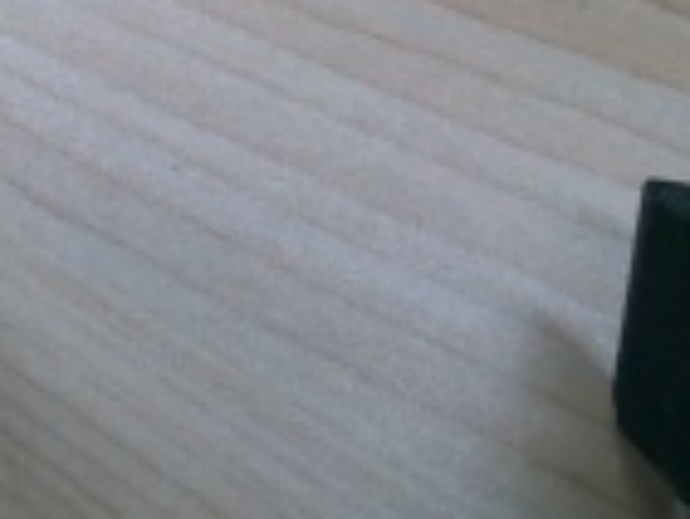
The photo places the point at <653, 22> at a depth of 134 mm.
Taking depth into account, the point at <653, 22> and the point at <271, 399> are 67 mm apart.
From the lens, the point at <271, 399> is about 107 mm away.
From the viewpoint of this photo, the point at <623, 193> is 123 mm away.
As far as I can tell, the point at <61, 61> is 118 mm from the camera.
